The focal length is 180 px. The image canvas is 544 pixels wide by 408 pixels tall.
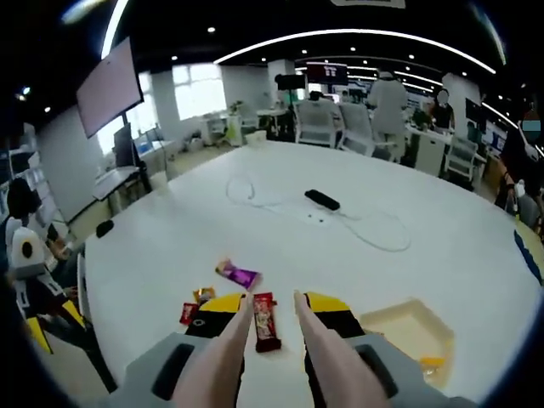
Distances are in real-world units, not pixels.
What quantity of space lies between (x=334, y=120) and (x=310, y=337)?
7.095 feet

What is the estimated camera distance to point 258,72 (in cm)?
497.5

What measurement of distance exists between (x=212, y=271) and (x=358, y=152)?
164.1 centimetres

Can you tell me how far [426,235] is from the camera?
339 millimetres

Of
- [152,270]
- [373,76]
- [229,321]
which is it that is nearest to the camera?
[229,321]

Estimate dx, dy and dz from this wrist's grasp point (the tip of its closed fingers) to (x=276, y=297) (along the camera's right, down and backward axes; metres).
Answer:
(-0.008, 0.093, -0.153)

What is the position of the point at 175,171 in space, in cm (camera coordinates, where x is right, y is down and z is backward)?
(-200.1, -79.3, -317.6)

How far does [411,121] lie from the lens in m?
1.954

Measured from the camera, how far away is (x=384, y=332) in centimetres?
19.0

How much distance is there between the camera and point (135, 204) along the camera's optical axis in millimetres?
619

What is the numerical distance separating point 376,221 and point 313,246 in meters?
0.190

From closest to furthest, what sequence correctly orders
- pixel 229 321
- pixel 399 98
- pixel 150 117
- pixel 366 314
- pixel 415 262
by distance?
pixel 229 321
pixel 366 314
pixel 415 262
pixel 399 98
pixel 150 117

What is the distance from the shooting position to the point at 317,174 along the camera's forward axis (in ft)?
2.132

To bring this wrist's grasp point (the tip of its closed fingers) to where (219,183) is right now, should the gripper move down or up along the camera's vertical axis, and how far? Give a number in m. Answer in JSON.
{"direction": "up", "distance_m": 0.161}

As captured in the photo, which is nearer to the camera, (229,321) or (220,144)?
(229,321)

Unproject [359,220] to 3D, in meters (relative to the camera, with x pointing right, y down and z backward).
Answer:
(0.214, 0.025, -0.419)

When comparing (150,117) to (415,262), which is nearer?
(415,262)

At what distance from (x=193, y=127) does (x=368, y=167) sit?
4979mm

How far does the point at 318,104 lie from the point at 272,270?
6.115 ft

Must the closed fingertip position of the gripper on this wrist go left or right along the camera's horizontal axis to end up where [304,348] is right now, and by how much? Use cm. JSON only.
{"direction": "right", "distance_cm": 3.2}

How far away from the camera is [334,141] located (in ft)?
6.112

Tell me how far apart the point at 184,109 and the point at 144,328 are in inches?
207.14

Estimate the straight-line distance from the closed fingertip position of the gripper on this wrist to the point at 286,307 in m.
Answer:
0.171

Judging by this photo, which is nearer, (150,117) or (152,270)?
(152,270)

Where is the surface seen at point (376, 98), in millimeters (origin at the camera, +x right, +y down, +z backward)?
(1174, -1297, -1530)

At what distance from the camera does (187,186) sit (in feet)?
2.235

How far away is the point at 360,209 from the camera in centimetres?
45.5
